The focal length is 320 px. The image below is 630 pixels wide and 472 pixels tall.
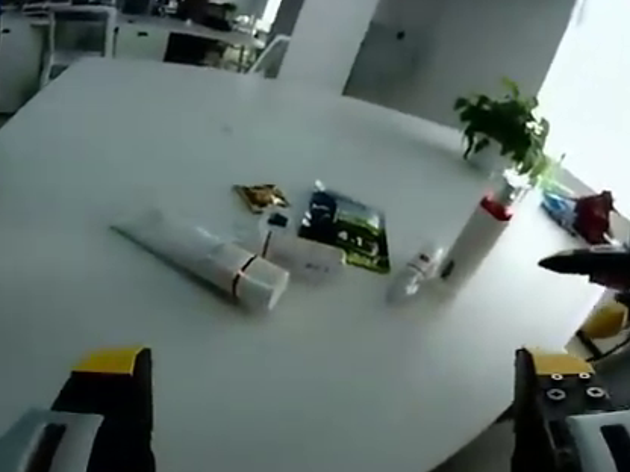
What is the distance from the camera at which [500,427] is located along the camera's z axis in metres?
0.232

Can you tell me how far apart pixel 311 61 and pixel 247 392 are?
3.035 meters

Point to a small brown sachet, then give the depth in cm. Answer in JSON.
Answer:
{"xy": [256, 198], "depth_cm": 41.4}

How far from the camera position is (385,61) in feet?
10.692

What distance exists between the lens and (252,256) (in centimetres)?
28.9

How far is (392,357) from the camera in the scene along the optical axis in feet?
0.914

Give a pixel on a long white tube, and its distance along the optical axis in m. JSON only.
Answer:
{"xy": [203, 259], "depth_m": 0.277}

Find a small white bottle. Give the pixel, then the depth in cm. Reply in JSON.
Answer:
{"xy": [414, 274], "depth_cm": 34.6}

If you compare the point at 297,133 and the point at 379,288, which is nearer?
the point at 379,288

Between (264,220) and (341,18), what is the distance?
9.547ft

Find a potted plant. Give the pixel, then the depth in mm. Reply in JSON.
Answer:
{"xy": [505, 127], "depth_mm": 884}

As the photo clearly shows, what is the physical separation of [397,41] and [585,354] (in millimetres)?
3596

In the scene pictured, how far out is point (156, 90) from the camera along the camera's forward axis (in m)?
0.648

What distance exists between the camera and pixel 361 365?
263mm

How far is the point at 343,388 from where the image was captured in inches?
9.43

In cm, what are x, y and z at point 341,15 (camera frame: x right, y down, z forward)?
(22.2, -203.8, 246.4)

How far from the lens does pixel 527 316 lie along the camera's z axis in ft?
1.285

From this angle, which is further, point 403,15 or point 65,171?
point 403,15

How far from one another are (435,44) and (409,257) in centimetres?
319.1

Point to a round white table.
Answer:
[70,345]

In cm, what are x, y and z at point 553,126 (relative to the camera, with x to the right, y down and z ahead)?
(188.1, -83.0, 190.3)

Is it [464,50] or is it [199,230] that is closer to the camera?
[199,230]

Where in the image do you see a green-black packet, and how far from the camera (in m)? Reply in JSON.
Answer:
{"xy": [343, 229], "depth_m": 0.422}
